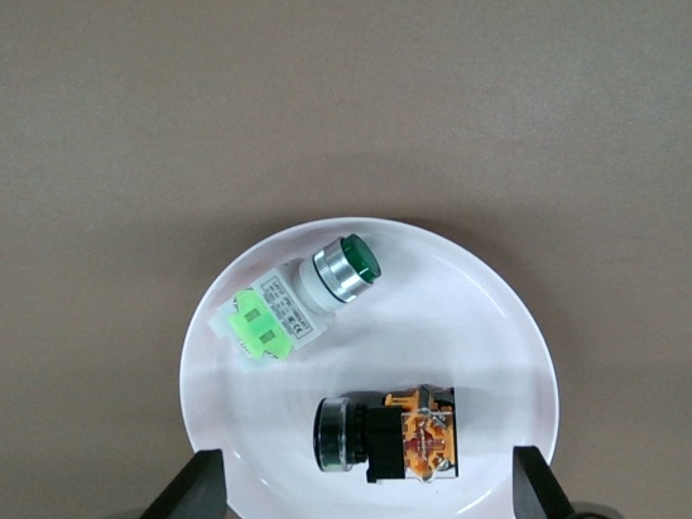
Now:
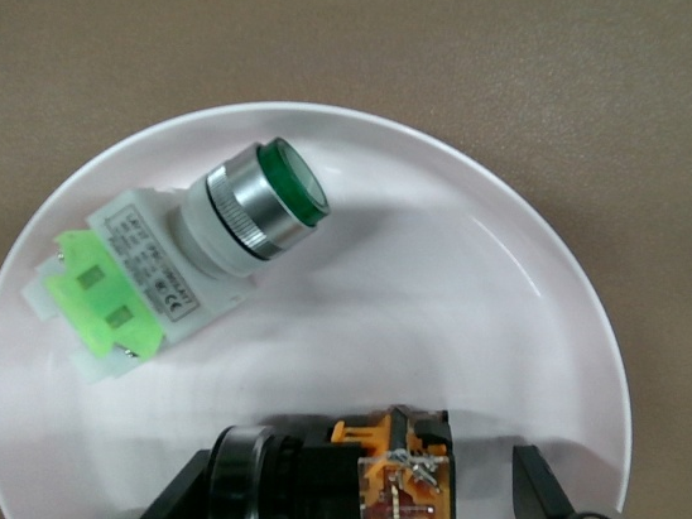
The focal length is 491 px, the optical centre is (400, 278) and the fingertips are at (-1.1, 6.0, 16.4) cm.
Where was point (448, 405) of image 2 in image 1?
[453, 383]
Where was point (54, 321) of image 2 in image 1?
[226, 338]
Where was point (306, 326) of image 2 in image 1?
[368, 337]
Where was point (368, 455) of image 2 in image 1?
[406, 411]
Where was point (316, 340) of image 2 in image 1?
[374, 345]
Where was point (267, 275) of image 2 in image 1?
[343, 308]
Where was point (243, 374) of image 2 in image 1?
[331, 366]
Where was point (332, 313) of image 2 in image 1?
[383, 330]
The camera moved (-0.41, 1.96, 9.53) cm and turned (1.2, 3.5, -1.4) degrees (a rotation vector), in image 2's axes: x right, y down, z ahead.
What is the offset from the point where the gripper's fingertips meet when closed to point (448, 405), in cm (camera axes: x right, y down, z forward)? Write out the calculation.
Same point in image 1: (453, 383)
Lens distortion: small
Corrected for the turn = (453, 383) rotated by (-1.2, -3.5, 1.4) degrees = (420, 394)
Shift in x = 420 - 448 = -28 px
Pixels from centre = 420 - 400 = 20 px
Depth = (focal length × move right - pixels from centre × move ahead) / shift = (491 × (-0.41) - 20 × 9.53) / (-28) = (-201.31 - 190.6) / (-28) = -391.91 / (-28) = 14.0 cm
Right of the camera = (x - centre x) × depth / focal length = (448 - 400) × 14.0 / 491 = 1.4 cm
Down from the camera = (y - centre y) × depth / focal length = (405 - 278) × 14.0 / 491 = 3.6 cm
Offset = (right, down, depth) - fingertips = (1.4, 3.6, 14.0) - (-1.1, 6.0, 16.4) = (2.5, -2.4, -2.4) cm
Would closing now pinch that exact spot? no
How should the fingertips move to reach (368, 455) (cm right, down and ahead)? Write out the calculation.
Same point in image 1: (406, 411)
Lens distortion: small
Corrected for the turn = (406, 411) rotated by (-1.2, -3.5, 1.4) degrees = (373, 422)
Shift in y = 422 - 455 = -33 px
Pixels from centre = 422 - 278 = 144 px
Depth = (focal length × move down - pixels from centre × move ahead) / shift = (491 × 1.96 - 144 × 9.53) / (-33) = (962.36 - 1372.32) / (-33) = -409.96 / (-33) = 12.4 cm
Right of the camera = (x - centre x) × depth / focal length = (368 - 400) × 12.4 / 491 = -0.8 cm
Down from the camera = (y - centre y) × depth / focal length = (455 - 278) × 12.4 / 491 = 4.5 cm
Offset = (right, down, depth) - fingertips = (-0.8, 4.5, 12.4) - (-1.1, 6.0, 16.4) = (0.3, -1.5, -4.0) cm
Would closing now pinch that exact spot? no
